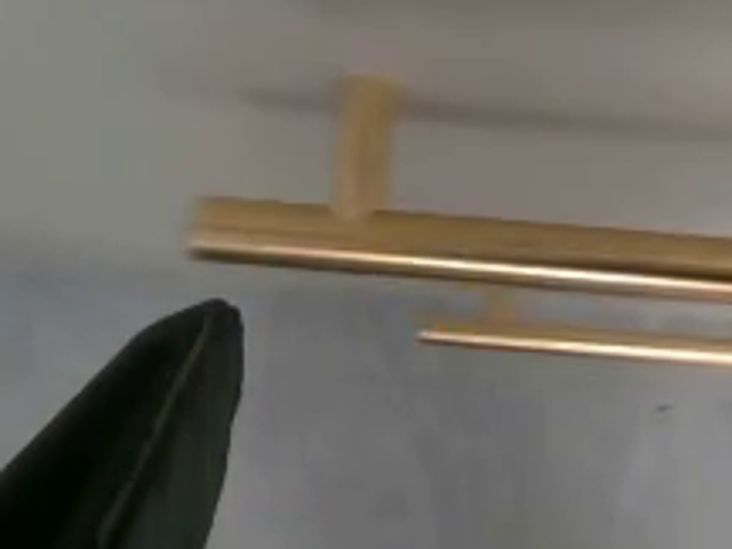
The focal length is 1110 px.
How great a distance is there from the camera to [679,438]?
550 mm

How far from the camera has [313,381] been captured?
1.975 feet

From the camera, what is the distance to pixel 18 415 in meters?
0.646

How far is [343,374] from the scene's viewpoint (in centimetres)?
59.8

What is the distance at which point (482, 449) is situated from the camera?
0.574 meters

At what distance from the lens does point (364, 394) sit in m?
0.593
